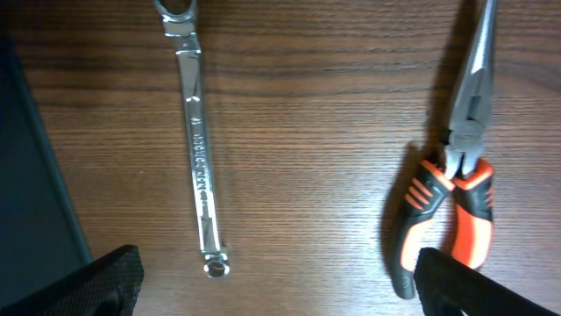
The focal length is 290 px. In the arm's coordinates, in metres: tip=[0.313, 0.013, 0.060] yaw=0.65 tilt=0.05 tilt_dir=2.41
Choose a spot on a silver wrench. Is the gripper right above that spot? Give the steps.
Silver wrench: pixel (180, 23)
Spot straight below the gripper: (279, 172)
Gap right in the image ~ -0.043 m
Gap up in the image ~ 0.075 m
Image right, in the arm's axes = (cos(yaw), sin(yaw)) = (cos(0.65), sin(0.65)) = (0.796, 0.605)
Image up, in the arm's axes = (-sin(yaw), cos(yaw)) = (-0.605, 0.796)
Move = gap right * image right + gap up * image up = -0.043 * (0.796, 0.605) + 0.075 * (-0.605, 0.796) = (-0.080, 0.034) m
Target = tip + move = (0.313, 0.013) + (-0.080, 0.034) = (0.233, 0.047) m
Distance to move = sqrt((-0.080)**2 + 0.034**2) = 0.087 m
Lined up (within 0.02 m)? 0.087 >= 0.02, so no
